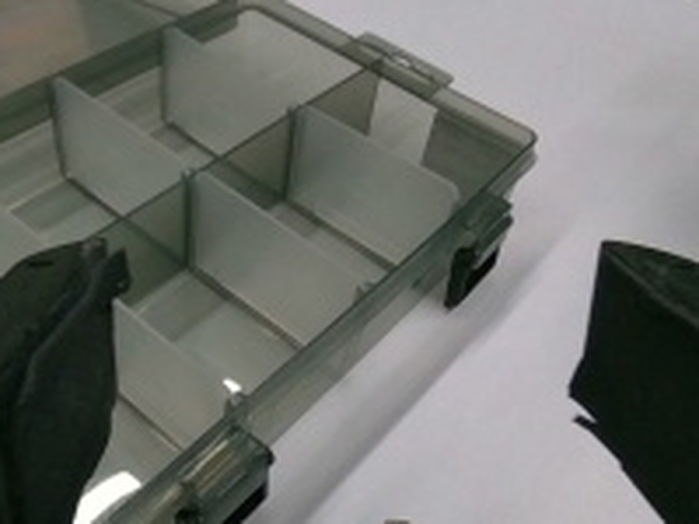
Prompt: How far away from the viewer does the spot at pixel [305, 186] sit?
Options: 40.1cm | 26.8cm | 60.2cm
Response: 26.8cm

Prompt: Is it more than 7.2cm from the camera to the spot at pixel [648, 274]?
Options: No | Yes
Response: Yes

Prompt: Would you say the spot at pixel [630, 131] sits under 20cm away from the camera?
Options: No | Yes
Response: No

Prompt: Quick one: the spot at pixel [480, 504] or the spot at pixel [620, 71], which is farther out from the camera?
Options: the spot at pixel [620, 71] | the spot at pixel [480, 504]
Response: the spot at pixel [620, 71]

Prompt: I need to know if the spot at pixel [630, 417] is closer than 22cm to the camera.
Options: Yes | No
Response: Yes

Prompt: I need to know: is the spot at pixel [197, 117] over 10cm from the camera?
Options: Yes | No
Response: Yes

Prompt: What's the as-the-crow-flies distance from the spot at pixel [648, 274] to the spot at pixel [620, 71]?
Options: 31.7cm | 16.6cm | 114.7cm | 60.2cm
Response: 31.7cm

